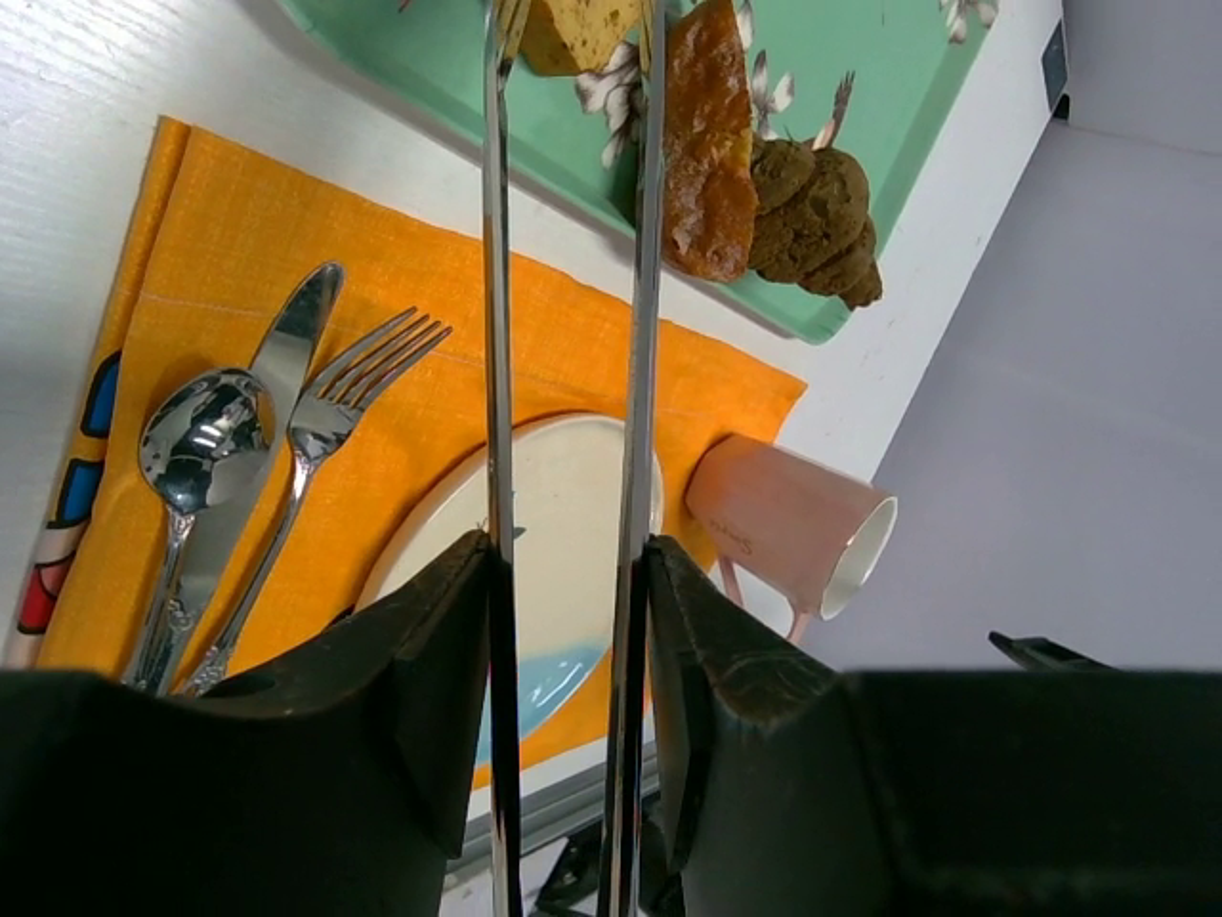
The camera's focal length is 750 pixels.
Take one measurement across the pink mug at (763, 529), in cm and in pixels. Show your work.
Actual size ~ 12.5 cm
Endpoints: (687, 491), (865, 580)
Size in the image = sqrt((865 - 687)**2 + (580 - 491)**2) = 199 px
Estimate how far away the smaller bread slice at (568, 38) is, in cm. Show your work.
Actual size ~ 3.4 cm
Endpoints: (522, 38), (623, 38)
Size in the image = 623 - 522 = 101 px
Depth = focal length * actual size / size in the image = 750 * 3.4 / 101 = 25.2 cm
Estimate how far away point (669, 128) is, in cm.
28.8
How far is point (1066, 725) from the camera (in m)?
0.032
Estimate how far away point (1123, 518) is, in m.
0.724
